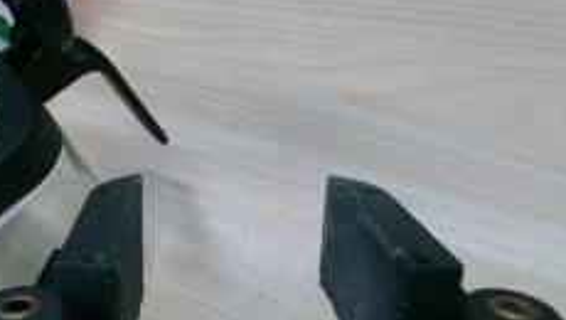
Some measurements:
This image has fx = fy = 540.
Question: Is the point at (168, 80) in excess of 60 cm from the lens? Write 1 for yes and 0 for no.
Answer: 0

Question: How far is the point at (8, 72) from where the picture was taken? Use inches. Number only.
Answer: 5.7

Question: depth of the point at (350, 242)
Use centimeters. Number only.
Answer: 9.4

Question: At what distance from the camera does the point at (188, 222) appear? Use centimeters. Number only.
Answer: 20.3

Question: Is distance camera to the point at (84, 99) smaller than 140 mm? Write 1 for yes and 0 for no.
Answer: 0

